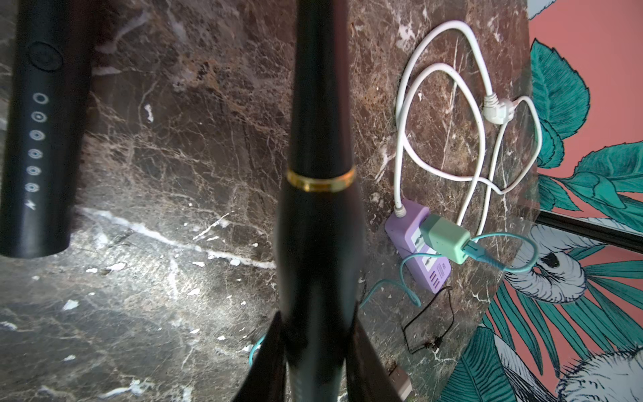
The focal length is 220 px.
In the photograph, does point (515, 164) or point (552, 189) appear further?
point (552, 189)

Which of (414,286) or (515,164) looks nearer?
(414,286)

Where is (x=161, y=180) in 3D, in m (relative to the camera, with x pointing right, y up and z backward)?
(-0.102, 0.009, -0.148)

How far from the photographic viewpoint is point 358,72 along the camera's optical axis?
0.689ft

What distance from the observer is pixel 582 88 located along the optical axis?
0.415 meters

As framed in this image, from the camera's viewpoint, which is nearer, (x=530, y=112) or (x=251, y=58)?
(x=251, y=58)

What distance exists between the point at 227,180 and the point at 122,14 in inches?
4.00

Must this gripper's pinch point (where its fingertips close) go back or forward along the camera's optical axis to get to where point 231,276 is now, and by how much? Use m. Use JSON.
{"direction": "forward", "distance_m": 0.097}

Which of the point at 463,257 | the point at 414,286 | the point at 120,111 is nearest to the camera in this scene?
the point at 120,111

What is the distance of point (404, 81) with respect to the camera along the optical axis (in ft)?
0.777

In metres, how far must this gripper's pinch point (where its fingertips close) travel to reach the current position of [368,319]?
0.266

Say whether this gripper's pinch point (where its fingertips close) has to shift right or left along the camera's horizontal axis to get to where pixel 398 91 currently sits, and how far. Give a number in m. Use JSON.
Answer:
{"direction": "right", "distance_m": 0.088}

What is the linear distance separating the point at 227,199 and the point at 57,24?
0.115 m

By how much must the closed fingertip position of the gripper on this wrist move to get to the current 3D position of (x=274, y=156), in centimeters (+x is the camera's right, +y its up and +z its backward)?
(-3.4, 8.0, -9.1)

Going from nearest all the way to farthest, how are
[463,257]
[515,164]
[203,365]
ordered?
[203,365] → [463,257] → [515,164]

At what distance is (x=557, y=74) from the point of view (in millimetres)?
419

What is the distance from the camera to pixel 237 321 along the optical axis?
206mm

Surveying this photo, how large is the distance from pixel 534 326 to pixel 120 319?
894 mm

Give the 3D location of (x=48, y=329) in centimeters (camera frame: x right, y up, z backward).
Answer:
(-16.3, -7.7, -13.7)

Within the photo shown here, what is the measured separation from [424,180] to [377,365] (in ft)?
0.953

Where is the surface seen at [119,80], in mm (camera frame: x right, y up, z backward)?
(-110, 60, -126)

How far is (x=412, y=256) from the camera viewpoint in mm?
286

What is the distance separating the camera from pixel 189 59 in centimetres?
14.0

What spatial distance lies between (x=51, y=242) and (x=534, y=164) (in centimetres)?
79.2

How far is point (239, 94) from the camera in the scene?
0.160m

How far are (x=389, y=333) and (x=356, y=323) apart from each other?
14.13 inches

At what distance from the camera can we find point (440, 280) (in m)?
0.346
